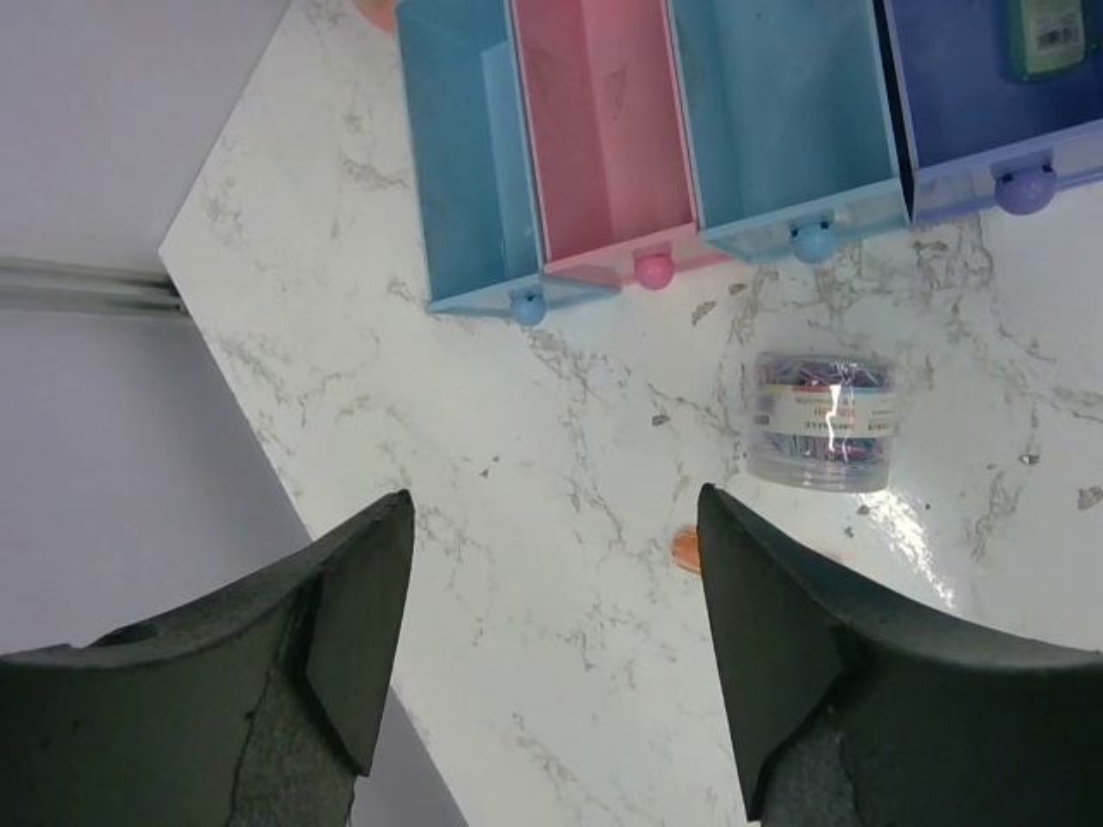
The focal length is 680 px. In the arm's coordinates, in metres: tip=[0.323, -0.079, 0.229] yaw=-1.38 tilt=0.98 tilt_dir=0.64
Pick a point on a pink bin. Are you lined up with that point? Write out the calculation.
Pink bin: pixel (614, 181)
Where the gripper would land if it went straight down: (767, 447)
Error right in the image ≈ -0.096 m
Error up in the image ≈ 0.140 m
Image right, in the arm's axes = (cos(yaw), sin(yaw)) = (cos(-1.38), sin(-1.38)) = (0.190, -0.982)
Image up, in the arm's axes = (-sin(yaw), cos(yaw)) = (0.982, 0.190)
Move = error right × image right + error up × image up = -0.096 × (0.190, -0.982) + 0.140 × (0.982, 0.190) = (0.119, 0.121) m
Goal = tip + move = (0.323, -0.079) + (0.119, 0.121) = (0.442, 0.042) m
Length of the move = √(0.119² + 0.121²) = 0.170 m
Lined up (within 0.02 m)? 0.170 ≥ 0.02, so no
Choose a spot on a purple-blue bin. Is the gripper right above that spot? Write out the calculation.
Purple-blue bin: pixel (978, 116)
Where the gripper would land if it went straight down: (767, 447)
Error right in the image ≈ 0.076 m
Error up in the image ≈ 0.138 m
Image right, in the arm's axes = (cos(yaw), sin(yaw)) = (cos(-1.38), sin(-1.38)) = (0.190, -0.982)
Image up, in the arm's axes = (-sin(yaw), cos(yaw)) = (0.982, 0.190)
Move = error right × image right + error up × image up = 0.076 × (0.190, -0.982) + 0.138 × (0.982, 0.190) = (0.150, -0.048) m
Goal = tip + move = (0.323, -0.079) + (0.150, -0.048) = (0.473, -0.127) m
Length of the move = √(0.150² + (-0.048)²) = 0.157 m
Lined up (within 0.02 m)? 0.157 ≥ 0.02, so no
